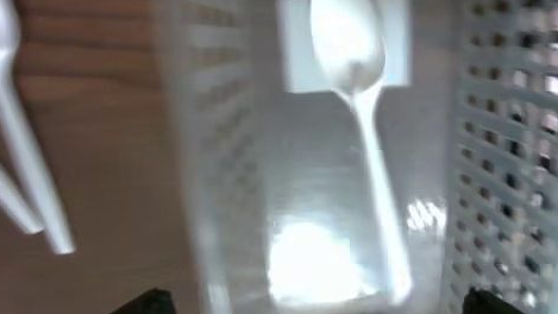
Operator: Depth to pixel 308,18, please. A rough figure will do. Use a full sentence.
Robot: In this image, the depth of pixel 308,18 is roughly 7 inches.
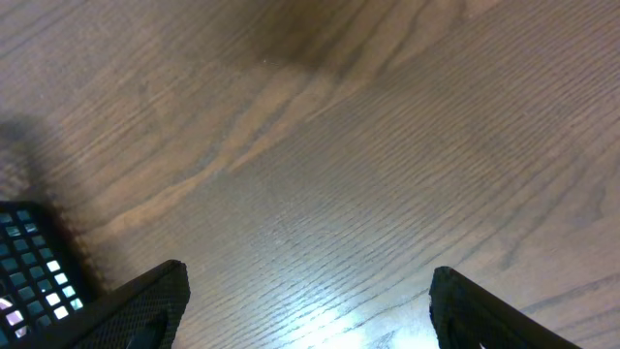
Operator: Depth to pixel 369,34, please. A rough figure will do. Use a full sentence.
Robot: In this image, the depth of pixel 369,34 is roughly 10 inches.
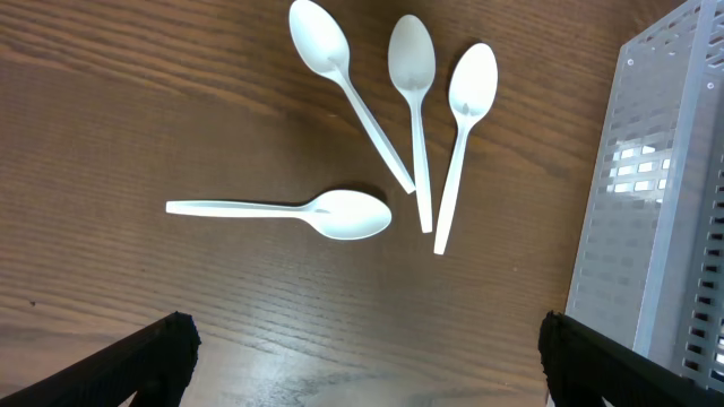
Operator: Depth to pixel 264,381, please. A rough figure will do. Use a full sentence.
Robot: In this image, the depth of pixel 264,381 is roughly 11 inches.
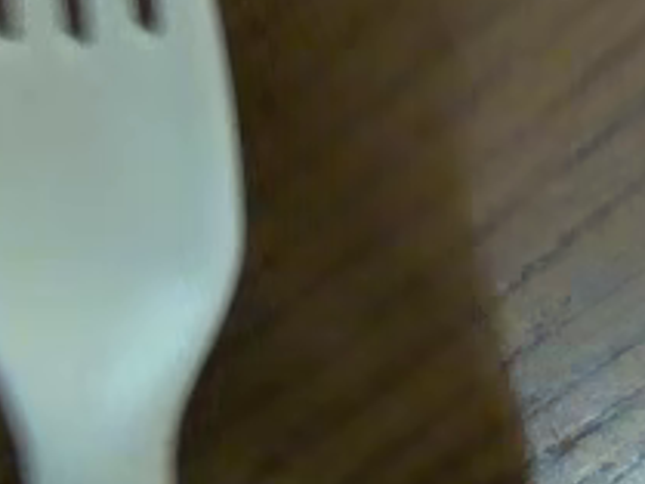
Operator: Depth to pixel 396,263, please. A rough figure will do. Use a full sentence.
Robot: In this image, the depth of pixel 396,263 is roughly 4 inches.
